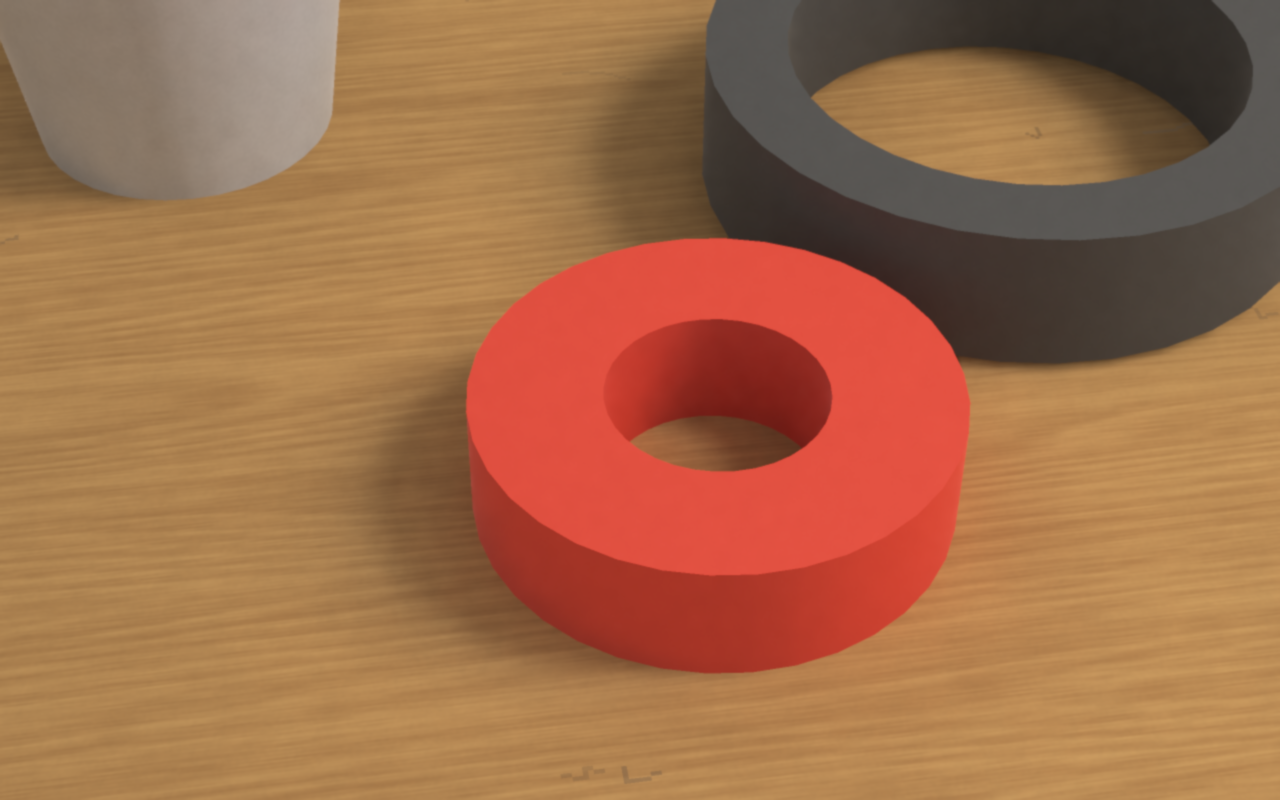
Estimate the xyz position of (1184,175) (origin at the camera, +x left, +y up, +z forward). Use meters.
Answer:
(-0.083, 0.034, 0.330)

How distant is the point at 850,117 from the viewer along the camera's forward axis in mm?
385

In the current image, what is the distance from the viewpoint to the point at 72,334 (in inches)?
13.38

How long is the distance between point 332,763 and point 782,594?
0.062 metres

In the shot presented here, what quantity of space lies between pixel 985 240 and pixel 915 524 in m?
0.055

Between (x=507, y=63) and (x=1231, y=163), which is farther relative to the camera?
(x=507, y=63)

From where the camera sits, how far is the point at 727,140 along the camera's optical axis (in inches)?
13.65

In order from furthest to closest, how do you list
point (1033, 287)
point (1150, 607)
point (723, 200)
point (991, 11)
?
1. point (991, 11)
2. point (723, 200)
3. point (1033, 287)
4. point (1150, 607)

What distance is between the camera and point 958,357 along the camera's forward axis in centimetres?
33.7

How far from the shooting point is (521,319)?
313 millimetres

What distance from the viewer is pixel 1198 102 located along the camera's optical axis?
37.9 centimetres

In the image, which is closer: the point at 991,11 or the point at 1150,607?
the point at 1150,607

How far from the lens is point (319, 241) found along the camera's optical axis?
0.358m

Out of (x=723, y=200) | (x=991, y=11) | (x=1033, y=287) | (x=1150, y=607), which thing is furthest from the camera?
(x=991, y=11)

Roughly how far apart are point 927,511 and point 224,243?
0.441 ft

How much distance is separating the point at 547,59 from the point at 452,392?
93 millimetres

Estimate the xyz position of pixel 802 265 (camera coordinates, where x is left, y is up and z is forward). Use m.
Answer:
(-0.024, 0.020, 0.323)

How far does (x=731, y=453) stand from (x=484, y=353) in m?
0.041

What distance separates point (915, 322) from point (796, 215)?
0.032 m

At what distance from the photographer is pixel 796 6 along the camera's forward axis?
1.199 ft

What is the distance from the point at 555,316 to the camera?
314 mm

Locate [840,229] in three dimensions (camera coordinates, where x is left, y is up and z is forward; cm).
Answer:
(-3.1, 2.6, 33.0)

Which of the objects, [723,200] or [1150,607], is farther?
[723,200]
